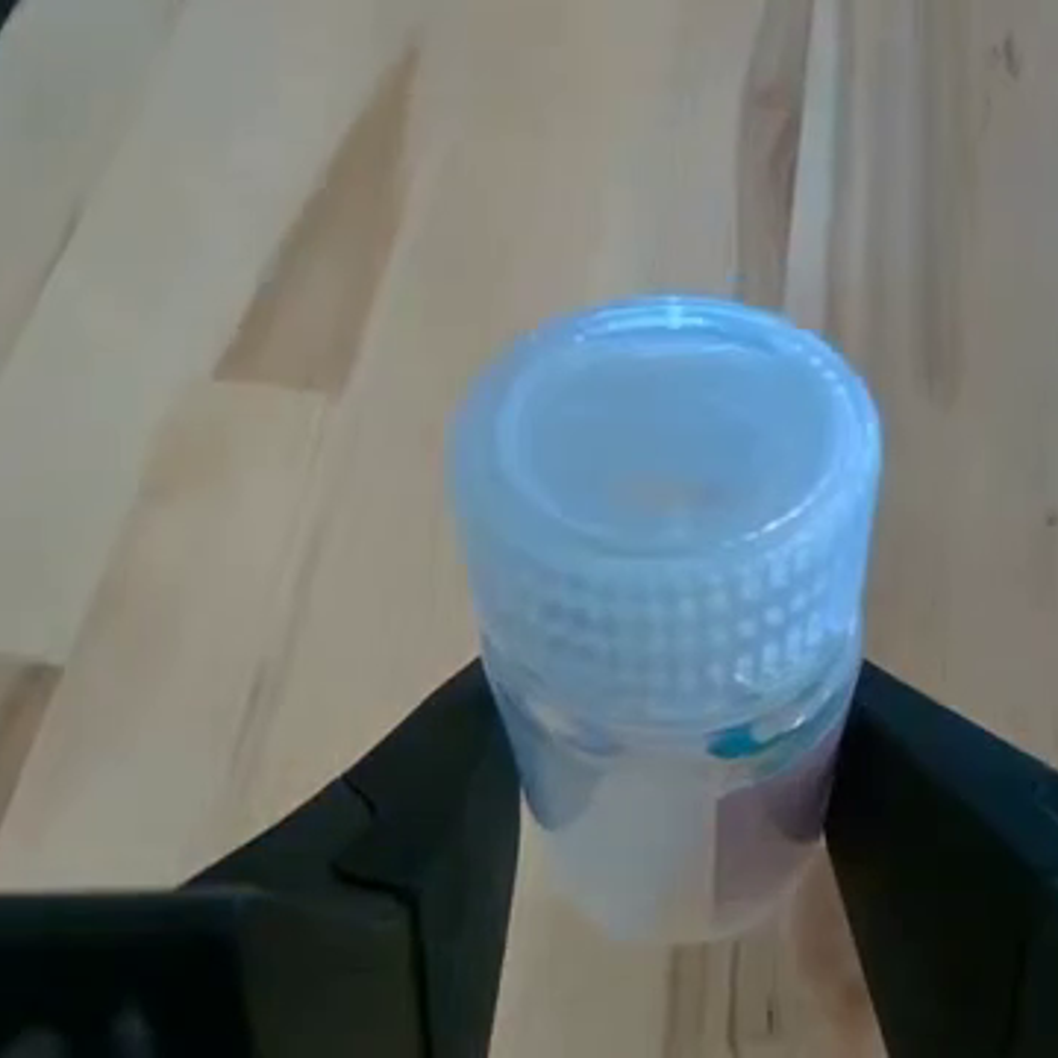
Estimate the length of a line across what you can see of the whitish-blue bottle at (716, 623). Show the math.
Real size: about 3.1 cm
Edge pixels: (473, 600), (863, 637)
Size in the image = sqrt((863 - 473)^2 + (637 - 600)^2) = 392 px
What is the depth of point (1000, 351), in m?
0.207
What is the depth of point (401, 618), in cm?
18.9
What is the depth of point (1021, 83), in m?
0.240
